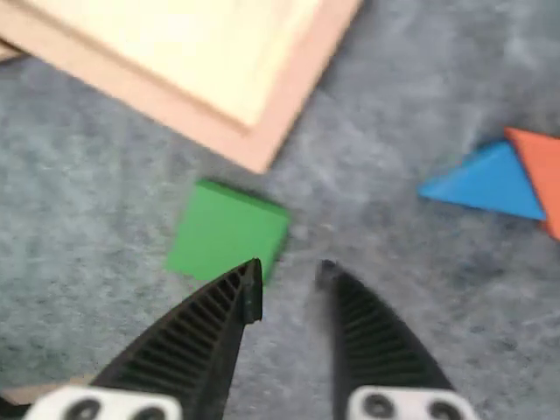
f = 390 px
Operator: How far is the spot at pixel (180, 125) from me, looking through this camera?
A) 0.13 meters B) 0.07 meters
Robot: A
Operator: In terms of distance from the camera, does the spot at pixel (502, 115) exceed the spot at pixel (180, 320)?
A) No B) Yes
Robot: B
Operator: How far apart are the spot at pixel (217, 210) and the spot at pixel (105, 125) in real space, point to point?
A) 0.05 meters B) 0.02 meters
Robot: A
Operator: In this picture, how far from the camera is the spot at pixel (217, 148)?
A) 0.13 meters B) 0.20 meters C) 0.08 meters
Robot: A
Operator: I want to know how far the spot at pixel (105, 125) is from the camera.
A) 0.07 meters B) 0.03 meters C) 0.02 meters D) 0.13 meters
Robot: D
